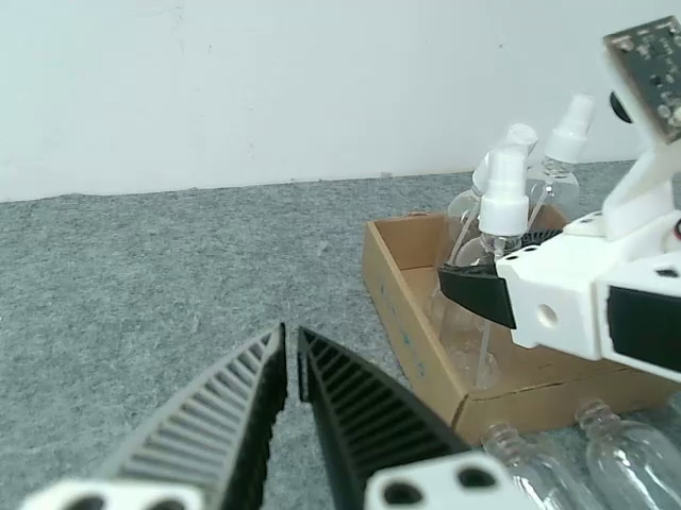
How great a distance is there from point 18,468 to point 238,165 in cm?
37.1

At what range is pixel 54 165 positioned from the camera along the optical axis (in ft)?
1.72

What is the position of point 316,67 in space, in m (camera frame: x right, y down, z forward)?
(-0.024, -0.203, 0.510)

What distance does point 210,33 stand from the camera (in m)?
0.47

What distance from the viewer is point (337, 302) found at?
0.43 metres

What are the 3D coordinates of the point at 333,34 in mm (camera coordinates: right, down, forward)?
(-6, -228, 491)

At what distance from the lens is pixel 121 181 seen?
552 millimetres

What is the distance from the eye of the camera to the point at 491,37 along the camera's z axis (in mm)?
527

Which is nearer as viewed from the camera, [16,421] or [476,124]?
[16,421]

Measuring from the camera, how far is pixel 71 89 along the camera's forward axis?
1.562ft

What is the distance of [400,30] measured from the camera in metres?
0.50

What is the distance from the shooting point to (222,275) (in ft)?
1.47

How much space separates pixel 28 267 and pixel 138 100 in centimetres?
19.6

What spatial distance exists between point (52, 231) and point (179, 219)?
0.12 metres

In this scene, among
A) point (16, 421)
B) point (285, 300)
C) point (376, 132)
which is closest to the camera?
point (16, 421)

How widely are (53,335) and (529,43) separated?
556mm

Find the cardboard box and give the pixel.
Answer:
[410,308]

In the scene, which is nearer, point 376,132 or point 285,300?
point 285,300
